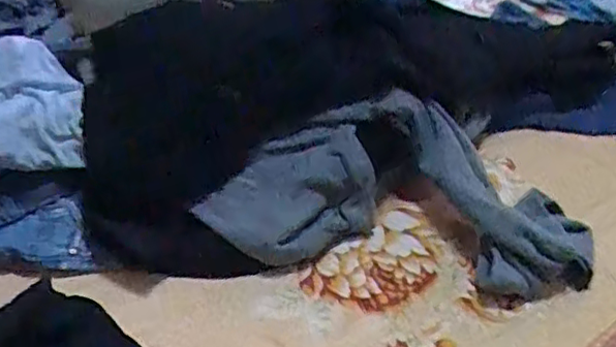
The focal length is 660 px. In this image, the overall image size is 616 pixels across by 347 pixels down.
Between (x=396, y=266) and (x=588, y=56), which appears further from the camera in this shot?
(x=588, y=56)

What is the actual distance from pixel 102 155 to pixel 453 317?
0.42 metres

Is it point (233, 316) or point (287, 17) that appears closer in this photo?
point (233, 316)

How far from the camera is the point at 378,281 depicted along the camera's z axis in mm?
705

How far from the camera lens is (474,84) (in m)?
0.92

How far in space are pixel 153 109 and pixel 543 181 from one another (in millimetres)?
495

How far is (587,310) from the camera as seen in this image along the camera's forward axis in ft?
2.23

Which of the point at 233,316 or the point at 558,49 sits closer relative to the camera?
the point at 233,316

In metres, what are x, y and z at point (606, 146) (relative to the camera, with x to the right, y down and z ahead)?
(0.405, -0.037, 0.895)

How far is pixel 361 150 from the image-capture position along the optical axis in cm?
74.3

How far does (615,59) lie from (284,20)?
0.56 meters

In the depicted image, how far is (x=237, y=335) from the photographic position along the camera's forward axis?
0.63 m

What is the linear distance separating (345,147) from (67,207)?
31.1 cm

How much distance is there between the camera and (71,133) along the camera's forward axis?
710 mm

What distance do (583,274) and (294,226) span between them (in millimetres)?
310

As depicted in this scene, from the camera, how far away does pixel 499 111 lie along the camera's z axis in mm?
916

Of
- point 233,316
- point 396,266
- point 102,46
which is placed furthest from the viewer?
point 102,46

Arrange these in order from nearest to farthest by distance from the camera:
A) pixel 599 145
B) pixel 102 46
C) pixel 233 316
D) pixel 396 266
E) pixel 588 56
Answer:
1. pixel 233 316
2. pixel 396 266
3. pixel 102 46
4. pixel 599 145
5. pixel 588 56

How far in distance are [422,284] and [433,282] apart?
0.01 metres

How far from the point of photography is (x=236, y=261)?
2.277 ft

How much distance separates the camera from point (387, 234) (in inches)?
29.66

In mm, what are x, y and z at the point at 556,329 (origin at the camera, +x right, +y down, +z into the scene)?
(249, 157, 662)

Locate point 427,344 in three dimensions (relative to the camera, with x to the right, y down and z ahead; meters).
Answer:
(0.117, 0.168, 0.648)
